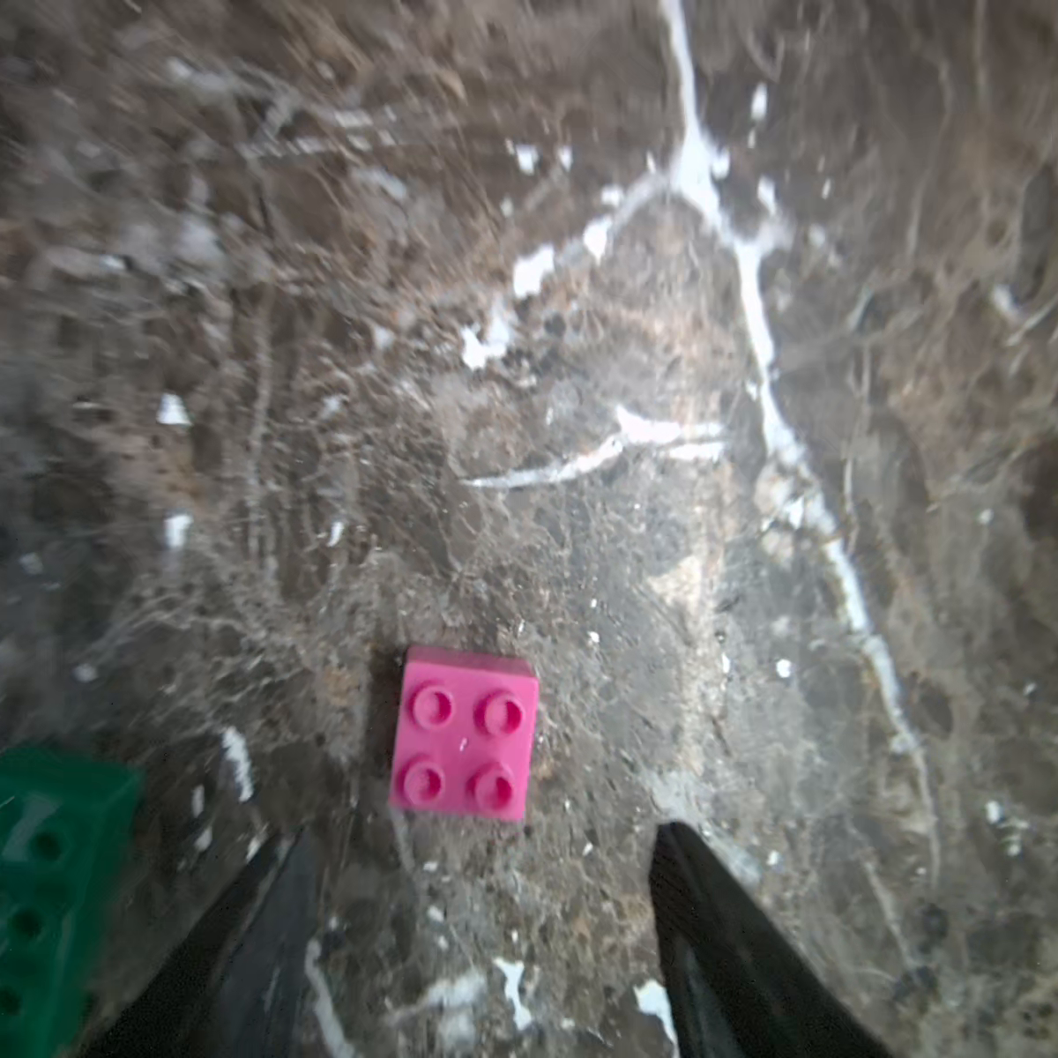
**what is distance of the worktop to the camera
Tell me briefly.**
Somewhere near 15.9 centimeters.

**how wide would u say the pink brick is
Tell me briefly.**
I'd estimate 3.2 centimeters.

**i need the depth for the pink brick
Tell me briefly.**
The depth is 13.7 centimeters.

**The pink brick at (460, 731) to the worktop at (555, 364), how far? Tell me briefly.**
The distance is about 9.0 centimeters.

